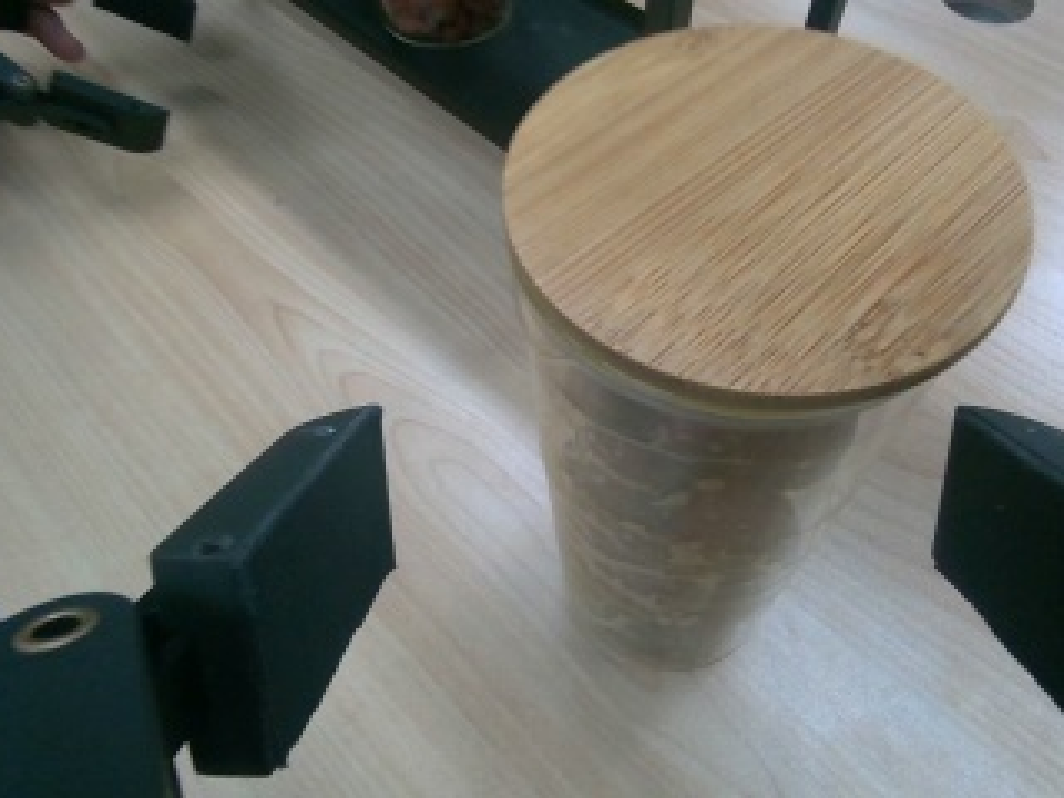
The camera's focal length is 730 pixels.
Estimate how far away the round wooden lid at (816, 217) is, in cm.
9.2
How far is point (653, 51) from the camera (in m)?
0.109
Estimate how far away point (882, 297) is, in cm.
8.4
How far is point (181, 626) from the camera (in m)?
0.064
